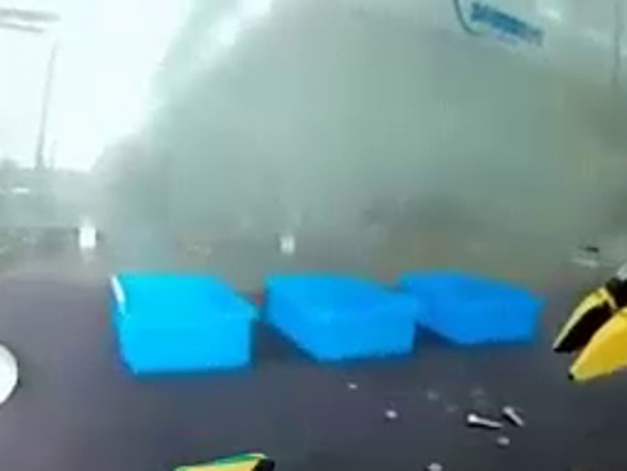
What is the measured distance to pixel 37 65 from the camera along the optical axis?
2.025 ft

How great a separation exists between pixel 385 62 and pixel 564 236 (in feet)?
1.851

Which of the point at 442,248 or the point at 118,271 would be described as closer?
the point at 118,271

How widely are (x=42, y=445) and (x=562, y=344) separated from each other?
1.214 ft

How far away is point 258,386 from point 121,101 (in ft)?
1.469

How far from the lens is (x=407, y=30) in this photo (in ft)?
2.703

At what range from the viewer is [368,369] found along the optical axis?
48.9 cm

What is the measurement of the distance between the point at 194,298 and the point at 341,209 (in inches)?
12.81

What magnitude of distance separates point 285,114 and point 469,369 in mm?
459

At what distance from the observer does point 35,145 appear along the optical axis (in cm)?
63.2

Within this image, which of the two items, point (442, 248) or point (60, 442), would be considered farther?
point (442, 248)

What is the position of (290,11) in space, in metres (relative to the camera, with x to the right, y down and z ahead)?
(-0.047, -0.338, 0.742)

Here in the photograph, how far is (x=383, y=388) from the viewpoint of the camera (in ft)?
1.442

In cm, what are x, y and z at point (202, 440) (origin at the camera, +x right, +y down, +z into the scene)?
(-8.0, 13.4, 32.7)

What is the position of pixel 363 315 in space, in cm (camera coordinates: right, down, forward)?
(4.9, 7.8, 51.0)

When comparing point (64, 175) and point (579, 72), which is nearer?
point (64, 175)

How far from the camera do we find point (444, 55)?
0.860m

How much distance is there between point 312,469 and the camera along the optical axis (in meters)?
0.295

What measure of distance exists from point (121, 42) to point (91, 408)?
19.75 inches

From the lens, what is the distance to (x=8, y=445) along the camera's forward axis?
0.280 meters

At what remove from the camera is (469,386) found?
44.5 cm

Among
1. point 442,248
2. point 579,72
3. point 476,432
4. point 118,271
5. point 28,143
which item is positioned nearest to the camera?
point 476,432

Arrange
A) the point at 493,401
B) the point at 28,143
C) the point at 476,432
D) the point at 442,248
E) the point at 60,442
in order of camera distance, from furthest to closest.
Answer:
1. the point at 442,248
2. the point at 28,143
3. the point at 493,401
4. the point at 476,432
5. the point at 60,442
